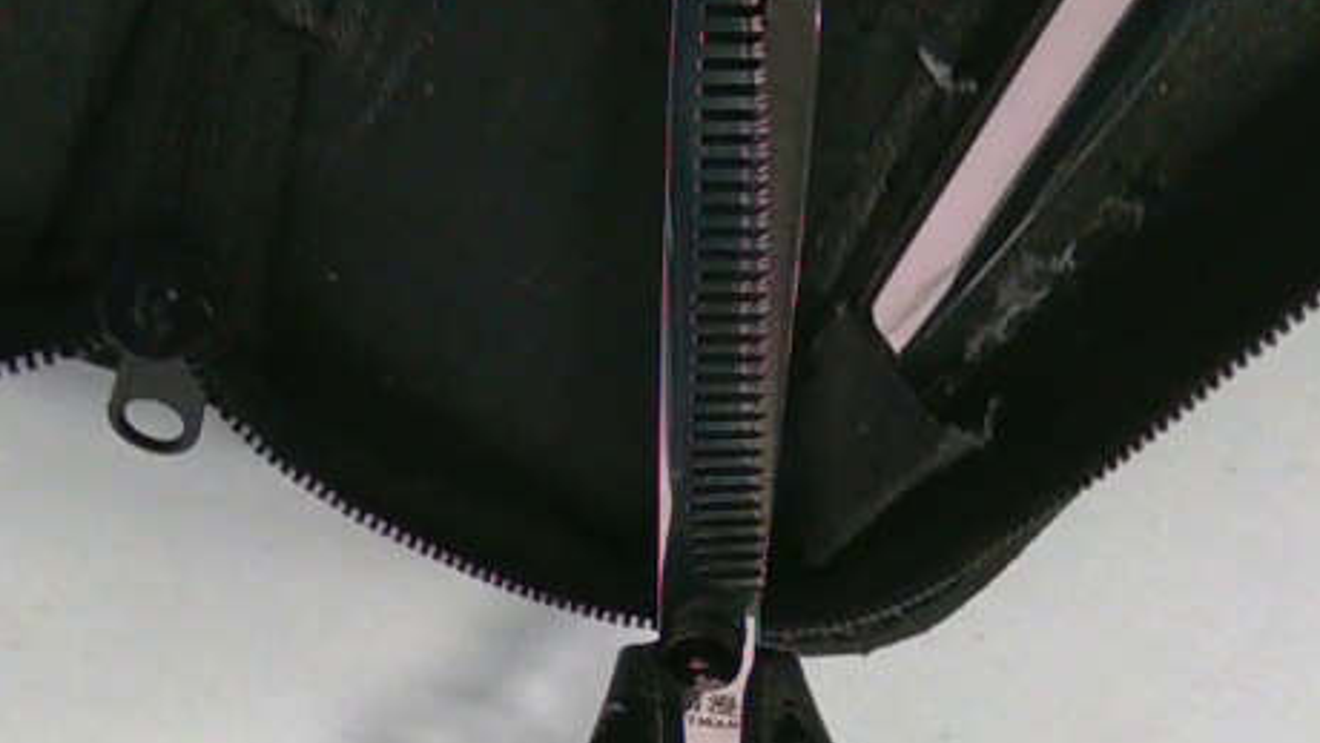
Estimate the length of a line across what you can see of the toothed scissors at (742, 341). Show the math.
True size ≈ 1.2 cm
Opposite edges: (664, 335), (790, 346)
Apparent size = √((790 - 664)² + (346 - 335)²) = 126 px
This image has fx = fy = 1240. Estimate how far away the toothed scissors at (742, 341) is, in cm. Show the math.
Distance from the camera = focal length × true size / apparent size = 1240 × 1.2 / 126 = 11.8 cm
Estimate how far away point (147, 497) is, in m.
0.16
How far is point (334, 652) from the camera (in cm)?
18.1
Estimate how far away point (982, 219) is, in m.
0.12
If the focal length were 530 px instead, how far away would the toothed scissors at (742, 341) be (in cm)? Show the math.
Distance from the camera = focal length × true size / apparent size = 530 × 1.2 / 126 = 5.0 cm
